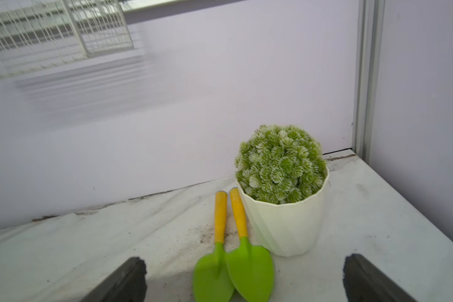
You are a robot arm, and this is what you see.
Along the gripper's pointing direction, would the potted plant at 282,173 lie beyond a 40 centimetres advance?
No.
If the gripper moves 9.5 centimetres in the direction it points, is it still short of the white plant pot at 287,225, or not?
Yes.
If the gripper were to line up with the white plant pot at 287,225, would it shift left or right?
Right.
Looking at this frame, should the TCP go left to align with the potted plant at 282,173?
No.
